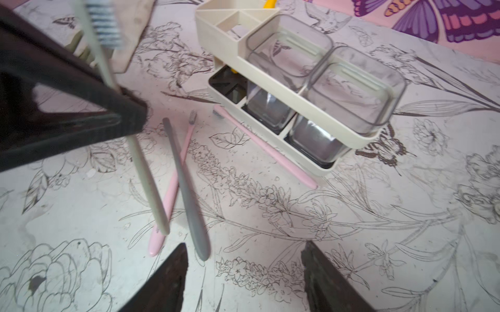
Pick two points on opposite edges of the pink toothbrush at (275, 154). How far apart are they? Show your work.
True size ≈ 18.2 cm
Edges: (214, 106), (316, 187)
Size in the image = √((316 − 214)² + (187 − 106)²) = 130 px
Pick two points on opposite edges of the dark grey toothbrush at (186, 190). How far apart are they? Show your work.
True size ≈ 19.6 cm
Edges: (165, 117), (206, 259)
Size in the image = √((206 − 165)² + (259 − 117)²) = 148 px
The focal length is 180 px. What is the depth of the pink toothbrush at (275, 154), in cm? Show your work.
Distance from the camera = focal length × true size / size in the image = 180 × 18.2 / 130 = 25.2 cm
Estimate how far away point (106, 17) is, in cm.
8.5
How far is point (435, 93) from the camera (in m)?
0.32
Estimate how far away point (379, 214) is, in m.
0.23
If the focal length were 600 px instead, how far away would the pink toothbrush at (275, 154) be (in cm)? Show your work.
Distance from the camera = focal length × true size / size in the image = 600 × 18.2 / 130 = 84.0 cm
